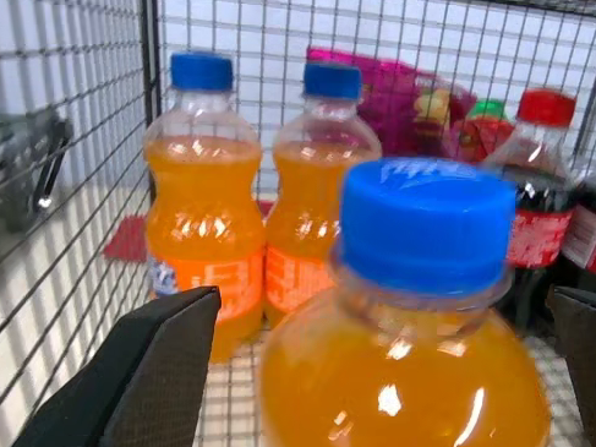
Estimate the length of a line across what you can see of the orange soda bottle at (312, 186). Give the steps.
Actual size ≈ 14.2 cm
Endpoints: (265, 310), (358, 69)
Apparent size = sqrt((358 - 265)^2 + (310 - 69)^2) = 258 px
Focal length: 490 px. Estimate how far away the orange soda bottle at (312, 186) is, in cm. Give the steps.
Distance = focal length * actual size / apparent size = 490 * 14.2 / 258 = 27.0 cm
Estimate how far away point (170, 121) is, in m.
0.24
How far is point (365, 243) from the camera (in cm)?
7.5
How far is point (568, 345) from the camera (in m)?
0.10
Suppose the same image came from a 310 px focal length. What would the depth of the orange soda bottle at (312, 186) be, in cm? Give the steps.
Distance = focal length * actual size / apparent size = 310 * 14.2 / 258 = 17.1 cm
